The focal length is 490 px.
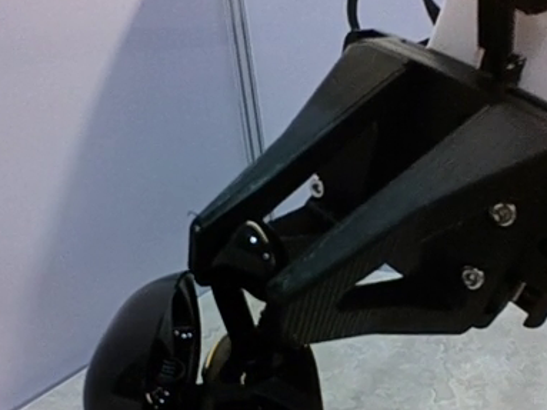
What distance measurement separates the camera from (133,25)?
79.4 cm

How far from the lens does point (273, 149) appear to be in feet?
0.363

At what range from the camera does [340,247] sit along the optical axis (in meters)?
0.091

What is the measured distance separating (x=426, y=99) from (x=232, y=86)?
933 millimetres

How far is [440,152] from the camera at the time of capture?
102 millimetres

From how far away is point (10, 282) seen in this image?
2.042ft

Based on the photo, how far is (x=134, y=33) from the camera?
2.616 ft

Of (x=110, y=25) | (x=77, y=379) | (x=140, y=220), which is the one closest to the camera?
(x=77, y=379)

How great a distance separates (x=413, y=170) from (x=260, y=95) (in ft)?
3.226

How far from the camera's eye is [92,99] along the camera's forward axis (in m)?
0.734

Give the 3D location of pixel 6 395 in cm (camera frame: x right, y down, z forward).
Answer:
(-39.7, 27.6, 60.7)

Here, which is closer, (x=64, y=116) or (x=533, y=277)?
(x=533, y=277)

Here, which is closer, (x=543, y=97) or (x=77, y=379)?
(x=543, y=97)

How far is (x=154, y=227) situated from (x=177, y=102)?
0.240 meters

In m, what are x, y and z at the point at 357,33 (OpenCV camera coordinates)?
(0.028, -0.057, 0.155)

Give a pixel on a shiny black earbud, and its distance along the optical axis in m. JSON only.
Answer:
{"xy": [259, 247], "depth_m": 0.105}

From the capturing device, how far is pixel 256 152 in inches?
42.88

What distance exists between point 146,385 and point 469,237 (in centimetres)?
8.8
